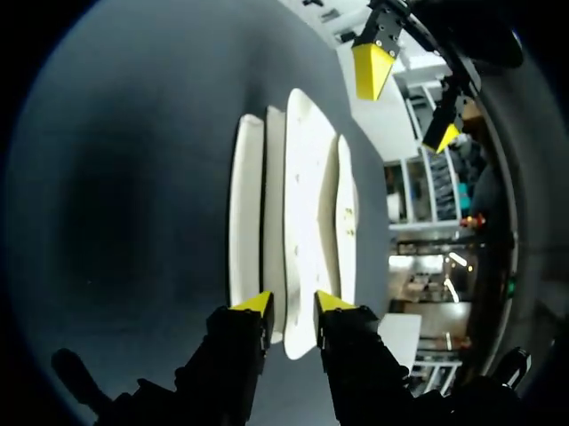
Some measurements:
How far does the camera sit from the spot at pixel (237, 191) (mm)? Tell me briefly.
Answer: Maybe 144 mm.
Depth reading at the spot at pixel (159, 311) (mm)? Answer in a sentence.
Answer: It's about 90 mm away.
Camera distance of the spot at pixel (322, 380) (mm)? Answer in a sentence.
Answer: It's roughly 233 mm from the lens.
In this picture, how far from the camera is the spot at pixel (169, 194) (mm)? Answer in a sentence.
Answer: That's 105 mm.
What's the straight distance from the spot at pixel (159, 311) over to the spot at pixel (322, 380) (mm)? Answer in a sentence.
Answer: That's roughly 292 mm.
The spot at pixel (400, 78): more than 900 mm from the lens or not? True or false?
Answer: True.
